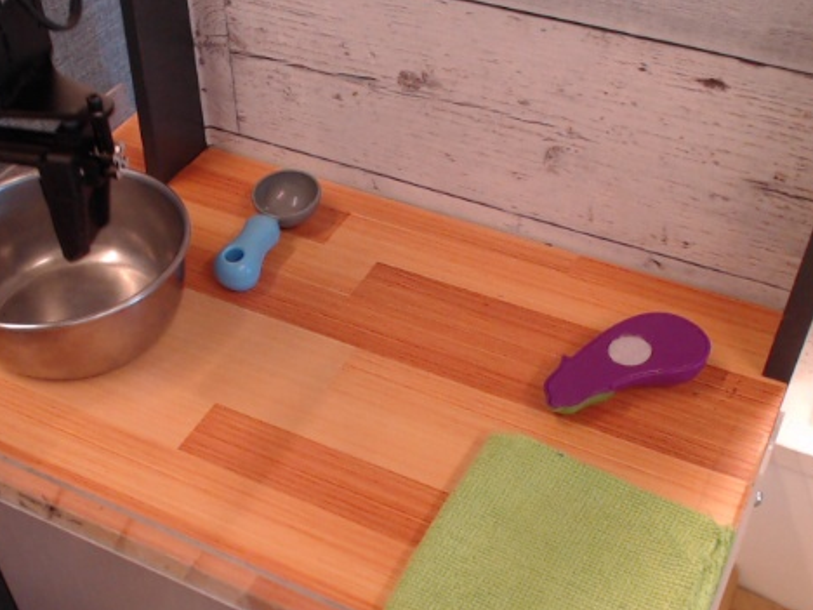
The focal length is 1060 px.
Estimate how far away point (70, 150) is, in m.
0.379
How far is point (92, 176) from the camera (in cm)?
39.0
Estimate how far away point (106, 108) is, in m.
0.371
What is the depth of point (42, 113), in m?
0.370
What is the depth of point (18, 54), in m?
0.376
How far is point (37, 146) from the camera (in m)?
0.387
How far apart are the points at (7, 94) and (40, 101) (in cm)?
1.2
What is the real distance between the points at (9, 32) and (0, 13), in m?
0.008
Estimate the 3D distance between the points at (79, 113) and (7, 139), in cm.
3.9
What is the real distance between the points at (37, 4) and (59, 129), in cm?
4.7
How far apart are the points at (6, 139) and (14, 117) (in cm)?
2.1
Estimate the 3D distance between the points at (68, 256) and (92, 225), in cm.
1.7
